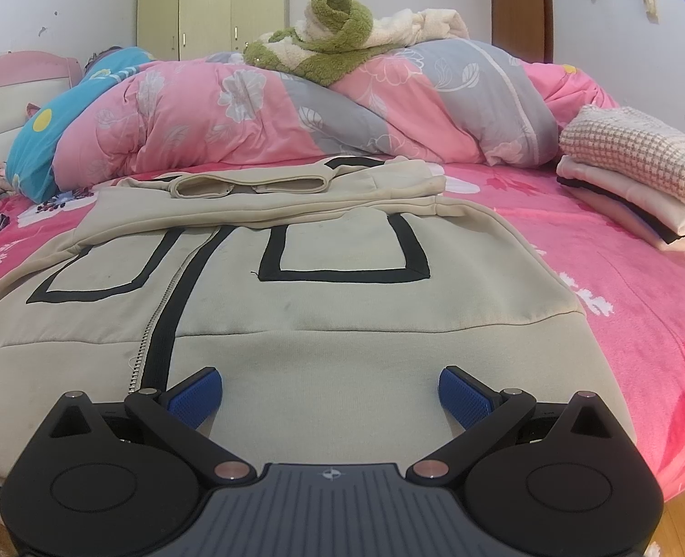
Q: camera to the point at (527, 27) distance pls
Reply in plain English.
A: The camera sees the point at (527, 27) at a depth of 155.6 centimeters.
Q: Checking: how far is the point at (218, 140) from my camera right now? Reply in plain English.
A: The distance from the camera to the point at (218, 140) comes out to 53.1 centimeters.
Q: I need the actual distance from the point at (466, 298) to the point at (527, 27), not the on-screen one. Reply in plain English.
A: The distance of the point at (466, 298) from the point at (527, 27) is about 247.2 centimeters.
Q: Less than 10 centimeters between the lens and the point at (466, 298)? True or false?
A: false
